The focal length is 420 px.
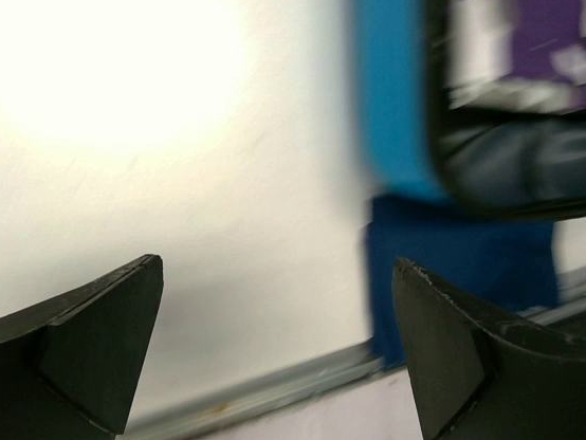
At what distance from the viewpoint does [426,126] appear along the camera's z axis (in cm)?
27.3

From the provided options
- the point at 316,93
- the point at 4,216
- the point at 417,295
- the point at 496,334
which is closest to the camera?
the point at 496,334

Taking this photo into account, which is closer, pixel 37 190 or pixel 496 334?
pixel 496 334

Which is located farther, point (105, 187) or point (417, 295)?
point (105, 187)

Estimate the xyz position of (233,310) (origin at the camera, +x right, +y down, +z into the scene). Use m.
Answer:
(-0.051, 0.077, 0.355)

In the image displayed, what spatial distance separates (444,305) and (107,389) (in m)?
0.088

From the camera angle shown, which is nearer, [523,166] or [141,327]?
[141,327]

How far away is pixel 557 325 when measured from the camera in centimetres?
49.5

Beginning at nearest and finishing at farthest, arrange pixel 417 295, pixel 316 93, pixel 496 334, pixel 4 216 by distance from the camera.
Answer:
pixel 496 334, pixel 417 295, pixel 4 216, pixel 316 93

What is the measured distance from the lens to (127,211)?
311 mm

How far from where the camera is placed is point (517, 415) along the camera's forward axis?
66mm

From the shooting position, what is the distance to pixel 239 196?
34.2cm

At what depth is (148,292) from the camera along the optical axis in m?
0.136

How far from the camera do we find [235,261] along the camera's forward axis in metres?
0.349

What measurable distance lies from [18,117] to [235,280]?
0.197 m

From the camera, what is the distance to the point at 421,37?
261mm

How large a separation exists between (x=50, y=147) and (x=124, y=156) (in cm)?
4.8

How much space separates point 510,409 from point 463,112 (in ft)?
0.887

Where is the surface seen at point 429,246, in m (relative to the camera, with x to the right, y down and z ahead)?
(0.132, 0.026, 0.402)

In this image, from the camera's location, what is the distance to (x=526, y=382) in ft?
0.211

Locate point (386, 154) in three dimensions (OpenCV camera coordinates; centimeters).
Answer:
(7.3, -5.1, 32.7)

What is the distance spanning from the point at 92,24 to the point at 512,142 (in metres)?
0.349

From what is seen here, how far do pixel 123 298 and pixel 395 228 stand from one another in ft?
1.012
